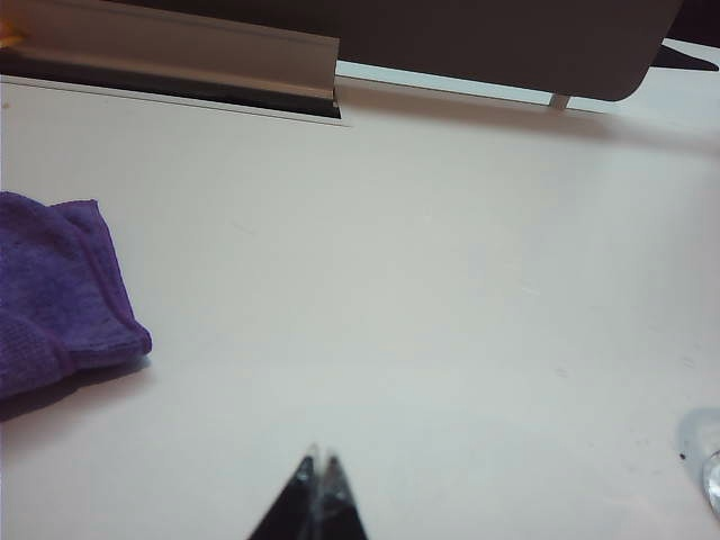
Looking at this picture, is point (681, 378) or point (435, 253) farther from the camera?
point (435, 253)

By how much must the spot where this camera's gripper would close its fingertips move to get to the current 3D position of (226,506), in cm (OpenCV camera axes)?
(-4.8, 5.6, 11.0)

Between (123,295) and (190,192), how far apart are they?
4.96 inches

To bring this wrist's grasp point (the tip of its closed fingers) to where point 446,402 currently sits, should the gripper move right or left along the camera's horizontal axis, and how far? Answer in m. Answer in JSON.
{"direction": "right", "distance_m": 0.049}

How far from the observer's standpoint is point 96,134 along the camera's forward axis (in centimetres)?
41.9

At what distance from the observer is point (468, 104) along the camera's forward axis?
65.7cm

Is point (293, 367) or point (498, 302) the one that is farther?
point (498, 302)

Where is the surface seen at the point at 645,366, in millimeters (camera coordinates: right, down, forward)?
(171, 59, 319)

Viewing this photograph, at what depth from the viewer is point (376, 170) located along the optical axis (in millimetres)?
463

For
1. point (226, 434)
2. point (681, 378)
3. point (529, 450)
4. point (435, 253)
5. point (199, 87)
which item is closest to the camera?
point (226, 434)

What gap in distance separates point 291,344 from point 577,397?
0.532 ft

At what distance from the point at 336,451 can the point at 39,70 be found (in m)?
0.49

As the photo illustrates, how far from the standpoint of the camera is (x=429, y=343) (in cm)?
29.9

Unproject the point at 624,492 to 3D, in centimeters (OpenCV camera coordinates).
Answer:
(12.2, 10.5, 24.5)

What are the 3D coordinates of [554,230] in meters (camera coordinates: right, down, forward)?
(0.157, -0.035, 0.435)

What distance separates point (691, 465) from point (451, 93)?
53.2 centimetres

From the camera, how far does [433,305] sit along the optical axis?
1.075 feet

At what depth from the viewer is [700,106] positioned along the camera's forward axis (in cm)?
86.9

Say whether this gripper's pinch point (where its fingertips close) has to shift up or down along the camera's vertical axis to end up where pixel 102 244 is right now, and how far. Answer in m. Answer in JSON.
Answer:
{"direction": "up", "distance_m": 0.053}

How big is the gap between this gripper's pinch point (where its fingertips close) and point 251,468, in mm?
139

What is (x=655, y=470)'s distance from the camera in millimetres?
257

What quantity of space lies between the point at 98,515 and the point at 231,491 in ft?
0.16

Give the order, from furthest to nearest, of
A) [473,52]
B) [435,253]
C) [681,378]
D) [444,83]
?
[444,83] → [473,52] → [435,253] → [681,378]

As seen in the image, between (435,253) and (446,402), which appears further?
(435,253)

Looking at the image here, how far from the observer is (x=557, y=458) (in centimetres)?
25.3

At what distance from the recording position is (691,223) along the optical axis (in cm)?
49.6

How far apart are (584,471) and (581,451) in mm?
11
